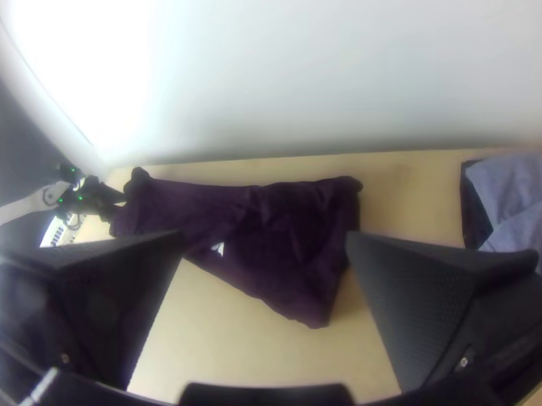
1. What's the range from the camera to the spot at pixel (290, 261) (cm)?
Approximately 35.8 cm.
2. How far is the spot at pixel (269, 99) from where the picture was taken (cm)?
It's about 54.1 cm away.
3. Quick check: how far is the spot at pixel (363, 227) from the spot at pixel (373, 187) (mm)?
Somewhere around 77 mm.
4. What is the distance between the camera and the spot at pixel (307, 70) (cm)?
The camera is 45.3 cm from the spot at pixel (307, 70).
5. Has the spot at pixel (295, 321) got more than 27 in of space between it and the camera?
No
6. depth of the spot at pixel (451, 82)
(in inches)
Maybe 14.5 in.
